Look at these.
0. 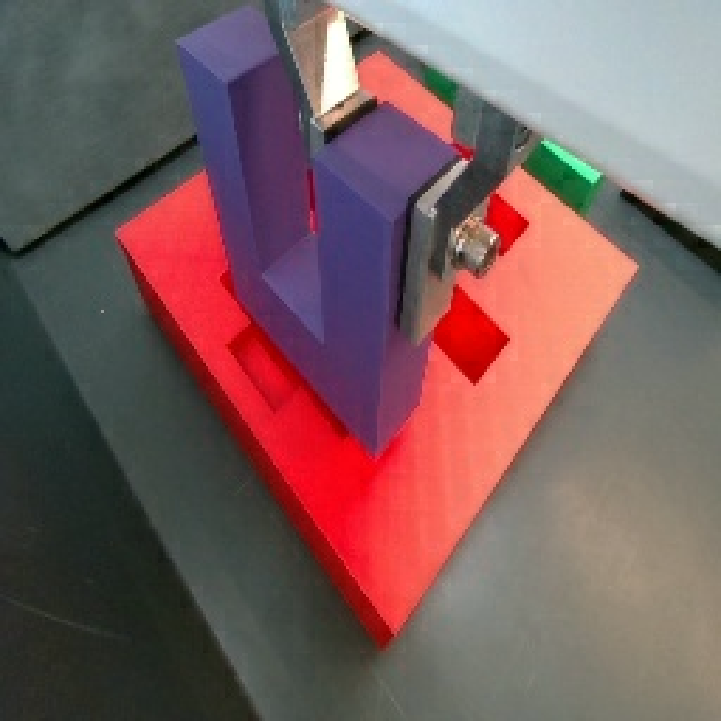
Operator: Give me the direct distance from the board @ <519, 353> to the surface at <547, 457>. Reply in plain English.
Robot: Roughly 67 mm in a straight line.
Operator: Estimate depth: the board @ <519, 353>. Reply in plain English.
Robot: Depth: 242 mm.
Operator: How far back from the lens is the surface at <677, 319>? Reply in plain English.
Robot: The camera is 328 mm from the surface at <677, 319>.
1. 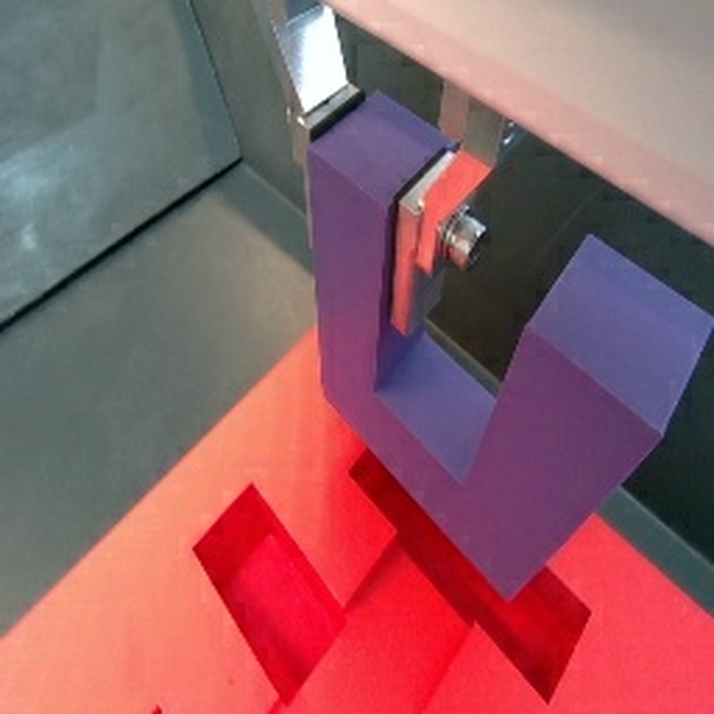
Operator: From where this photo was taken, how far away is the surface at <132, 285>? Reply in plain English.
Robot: Estimated at 353 mm.
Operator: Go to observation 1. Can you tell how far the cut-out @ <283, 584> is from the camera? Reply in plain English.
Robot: 223 mm.
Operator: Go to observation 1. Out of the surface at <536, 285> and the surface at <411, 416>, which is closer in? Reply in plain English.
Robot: The surface at <411, 416> is nearer.
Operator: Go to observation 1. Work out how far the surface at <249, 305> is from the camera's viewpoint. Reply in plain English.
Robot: Roughly 335 mm.
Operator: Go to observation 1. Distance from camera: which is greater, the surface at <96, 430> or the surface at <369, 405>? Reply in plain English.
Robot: It's the surface at <96, 430>.
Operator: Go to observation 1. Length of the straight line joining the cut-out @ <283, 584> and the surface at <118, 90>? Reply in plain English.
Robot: approx 351 mm
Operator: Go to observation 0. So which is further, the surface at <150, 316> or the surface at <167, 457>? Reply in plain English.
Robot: Looks like the surface at <150, 316>.
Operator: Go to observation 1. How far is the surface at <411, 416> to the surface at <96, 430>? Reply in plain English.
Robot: It comes to 229 mm.
